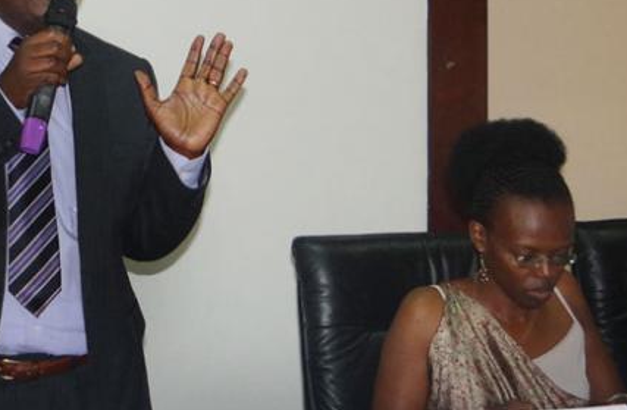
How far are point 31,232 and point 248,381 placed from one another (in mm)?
1282

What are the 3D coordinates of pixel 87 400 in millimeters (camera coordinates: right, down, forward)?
(-370, 319, 2313)

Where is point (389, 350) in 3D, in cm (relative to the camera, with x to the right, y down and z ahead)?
(13, 26, 247)

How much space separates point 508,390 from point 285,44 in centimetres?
125

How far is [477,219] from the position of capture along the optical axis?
2551mm

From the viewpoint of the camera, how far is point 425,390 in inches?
96.6

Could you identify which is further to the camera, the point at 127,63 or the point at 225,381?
the point at 225,381

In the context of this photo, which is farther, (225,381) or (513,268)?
(225,381)

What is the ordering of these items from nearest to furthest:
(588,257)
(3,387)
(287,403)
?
(3,387) → (588,257) → (287,403)

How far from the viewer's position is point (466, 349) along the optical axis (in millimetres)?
2487

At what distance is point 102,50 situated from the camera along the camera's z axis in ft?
8.08

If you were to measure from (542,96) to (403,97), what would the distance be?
41cm

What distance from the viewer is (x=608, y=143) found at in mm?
3763

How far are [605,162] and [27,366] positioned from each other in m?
1.98

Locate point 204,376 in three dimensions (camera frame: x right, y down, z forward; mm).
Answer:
(-264, 417, 3425)

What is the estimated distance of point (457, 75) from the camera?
3.57 m

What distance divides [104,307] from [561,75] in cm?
179

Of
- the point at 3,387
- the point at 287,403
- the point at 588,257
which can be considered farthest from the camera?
the point at 287,403

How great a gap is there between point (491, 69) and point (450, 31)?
159 millimetres

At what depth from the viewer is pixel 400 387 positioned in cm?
244

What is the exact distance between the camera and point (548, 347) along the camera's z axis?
103 inches

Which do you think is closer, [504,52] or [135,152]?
[135,152]

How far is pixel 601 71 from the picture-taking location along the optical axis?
374 centimetres
